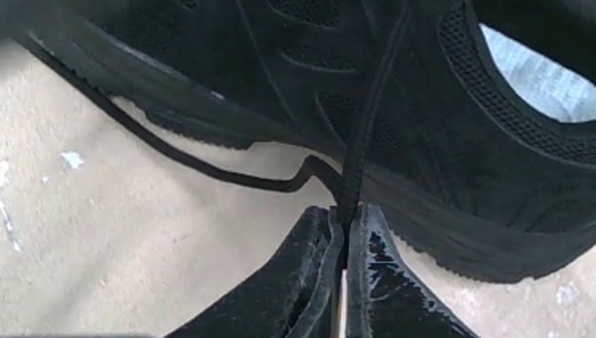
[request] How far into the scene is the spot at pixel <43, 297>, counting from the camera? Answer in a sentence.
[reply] Seen from the camera, the spot at pixel <43, 297> lies at a depth of 0.238 meters.
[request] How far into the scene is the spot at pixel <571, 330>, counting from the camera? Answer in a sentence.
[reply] Seen from the camera, the spot at pixel <571, 330> lies at a depth of 0.287 meters.
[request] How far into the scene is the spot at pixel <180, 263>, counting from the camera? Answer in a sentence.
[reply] Seen from the camera, the spot at pixel <180, 263> lies at a depth of 0.251 meters.
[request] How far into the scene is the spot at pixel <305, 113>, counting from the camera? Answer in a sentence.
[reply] Seen from the camera, the spot at pixel <305, 113> lies at a depth of 0.219 meters.
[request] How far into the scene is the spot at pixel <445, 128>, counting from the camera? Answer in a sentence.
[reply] Seen from the camera, the spot at pixel <445, 128> lies at a depth of 0.203 meters.
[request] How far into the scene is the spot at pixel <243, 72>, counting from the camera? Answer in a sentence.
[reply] Seen from the camera, the spot at pixel <243, 72> lies at a depth of 0.218 meters.
